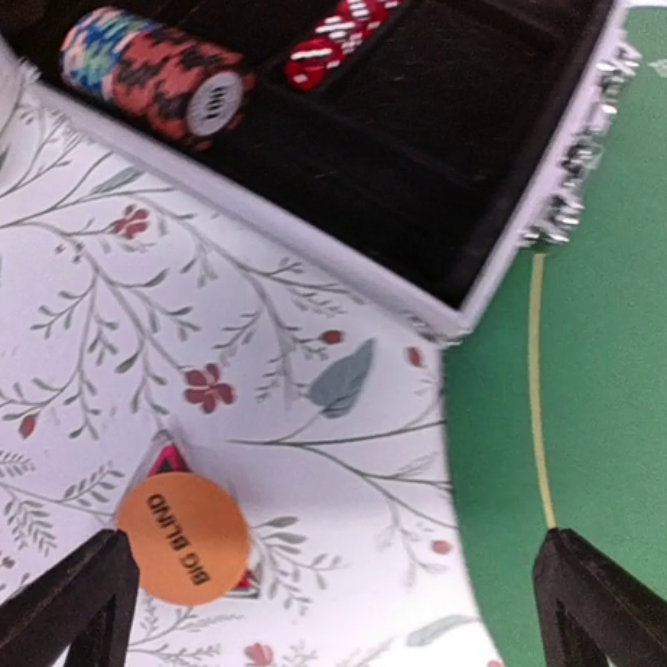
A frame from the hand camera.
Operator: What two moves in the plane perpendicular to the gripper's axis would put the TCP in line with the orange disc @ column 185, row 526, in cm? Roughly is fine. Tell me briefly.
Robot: Shift 5 cm to the left and 4 cm down.
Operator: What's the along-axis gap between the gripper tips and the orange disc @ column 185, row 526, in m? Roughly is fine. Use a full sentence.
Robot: In the pointing direction, the distance still to close between the jaws and the orange disc @ column 185, row 526 is 0.04 m.
